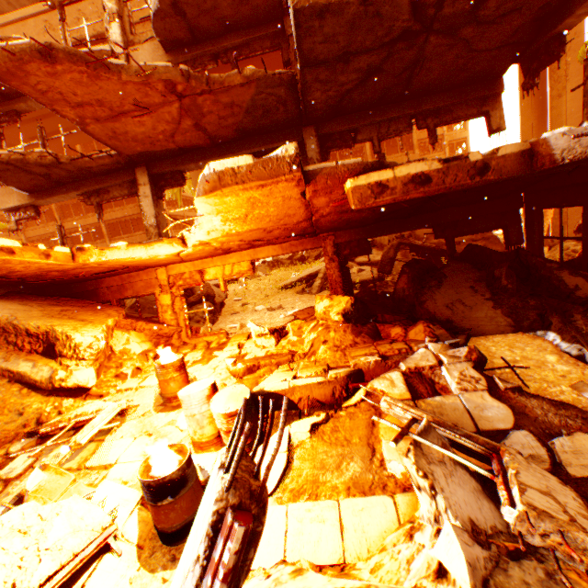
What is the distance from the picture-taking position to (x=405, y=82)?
6.98 meters

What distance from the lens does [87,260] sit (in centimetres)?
619

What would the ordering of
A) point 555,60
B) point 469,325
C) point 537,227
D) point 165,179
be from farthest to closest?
point 165,179, point 537,227, point 555,60, point 469,325

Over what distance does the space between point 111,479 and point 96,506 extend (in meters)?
1.01

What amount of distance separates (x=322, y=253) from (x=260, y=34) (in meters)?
13.2

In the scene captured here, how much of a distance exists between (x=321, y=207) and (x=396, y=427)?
373 centimetres

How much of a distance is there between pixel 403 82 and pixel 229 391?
7810mm

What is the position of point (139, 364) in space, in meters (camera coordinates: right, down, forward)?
(-3.95, 1.79, 7.50)

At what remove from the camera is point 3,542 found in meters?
2.47

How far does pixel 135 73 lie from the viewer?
5.51 metres

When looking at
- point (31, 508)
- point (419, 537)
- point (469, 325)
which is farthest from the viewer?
point (469, 325)

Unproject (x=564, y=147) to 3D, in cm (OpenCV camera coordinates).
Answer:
(279, -151, 304)

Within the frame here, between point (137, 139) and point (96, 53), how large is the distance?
3433 millimetres

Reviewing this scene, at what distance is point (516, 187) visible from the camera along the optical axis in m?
6.55

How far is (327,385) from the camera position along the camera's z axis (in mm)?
4438

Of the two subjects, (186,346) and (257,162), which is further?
(186,346)

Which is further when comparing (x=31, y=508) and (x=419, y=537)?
(x=31, y=508)

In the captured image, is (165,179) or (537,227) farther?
(165,179)

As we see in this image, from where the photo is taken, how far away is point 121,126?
6.70m

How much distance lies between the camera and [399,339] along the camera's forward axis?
18.9 ft

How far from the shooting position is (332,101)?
23.3 ft

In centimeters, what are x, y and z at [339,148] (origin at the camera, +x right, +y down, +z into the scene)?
(127, -406, 820)

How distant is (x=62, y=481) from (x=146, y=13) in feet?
69.4
